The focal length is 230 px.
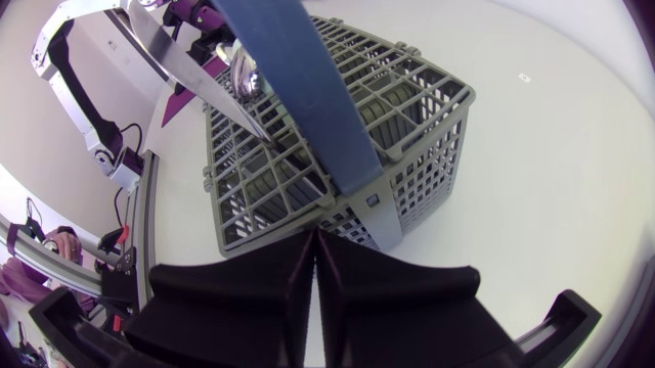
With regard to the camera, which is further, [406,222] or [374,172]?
[406,222]

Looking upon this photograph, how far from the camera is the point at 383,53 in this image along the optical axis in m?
0.130

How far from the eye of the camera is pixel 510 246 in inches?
5.38

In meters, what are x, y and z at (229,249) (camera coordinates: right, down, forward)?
(-0.041, 0.036, 0.098)

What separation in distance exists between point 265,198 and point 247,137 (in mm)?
56

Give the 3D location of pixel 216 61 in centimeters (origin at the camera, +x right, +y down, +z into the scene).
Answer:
(-35.1, -38.2, 68.5)

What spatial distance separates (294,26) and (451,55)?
1.114ft

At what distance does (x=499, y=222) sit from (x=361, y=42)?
185 millimetres

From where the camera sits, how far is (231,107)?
10.4cm

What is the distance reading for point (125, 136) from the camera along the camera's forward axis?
1596mm

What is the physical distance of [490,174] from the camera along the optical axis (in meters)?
0.176

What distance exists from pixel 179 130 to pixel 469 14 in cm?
72.0

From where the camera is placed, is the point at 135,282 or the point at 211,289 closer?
the point at 211,289

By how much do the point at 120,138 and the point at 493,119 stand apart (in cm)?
63.4

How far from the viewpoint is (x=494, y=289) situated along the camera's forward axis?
0.126m

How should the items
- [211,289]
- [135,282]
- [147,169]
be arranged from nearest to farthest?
[211,289]
[135,282]
[147,169]

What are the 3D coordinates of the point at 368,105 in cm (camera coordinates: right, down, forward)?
(2.6, -3.4, 11.5)

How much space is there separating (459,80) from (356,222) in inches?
3.53

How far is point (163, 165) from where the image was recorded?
0.451m

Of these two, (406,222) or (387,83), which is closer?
(387,83)

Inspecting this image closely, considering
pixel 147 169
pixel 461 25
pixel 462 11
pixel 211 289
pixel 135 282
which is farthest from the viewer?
pixel 147 169

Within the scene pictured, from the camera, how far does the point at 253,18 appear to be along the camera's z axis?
0.040 m

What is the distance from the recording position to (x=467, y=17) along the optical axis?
12.40 inches
